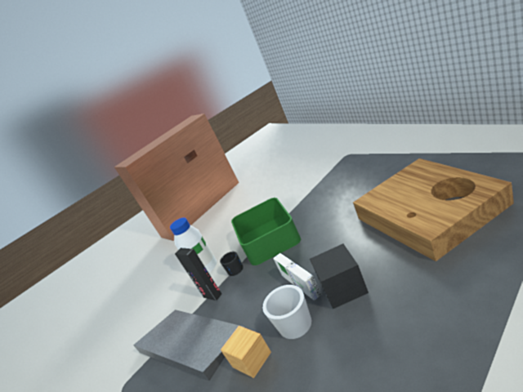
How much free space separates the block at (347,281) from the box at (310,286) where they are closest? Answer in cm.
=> 0.5 cm
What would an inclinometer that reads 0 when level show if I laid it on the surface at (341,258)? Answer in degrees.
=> 0°
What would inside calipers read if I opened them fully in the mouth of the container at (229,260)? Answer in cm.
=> 2.6 cm
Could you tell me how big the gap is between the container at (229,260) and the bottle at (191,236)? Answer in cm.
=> 3.3 cm
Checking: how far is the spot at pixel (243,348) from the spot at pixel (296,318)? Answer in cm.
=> 6.7 cm
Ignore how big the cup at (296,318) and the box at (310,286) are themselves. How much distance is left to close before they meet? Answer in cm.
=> 1.5 cm
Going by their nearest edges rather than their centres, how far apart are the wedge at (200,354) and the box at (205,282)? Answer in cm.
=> 3.0 cm
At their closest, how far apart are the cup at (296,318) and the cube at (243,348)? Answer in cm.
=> 2.0 cm
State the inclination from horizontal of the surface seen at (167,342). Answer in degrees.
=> 13°
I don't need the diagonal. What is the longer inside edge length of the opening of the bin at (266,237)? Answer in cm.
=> 9.8 cm
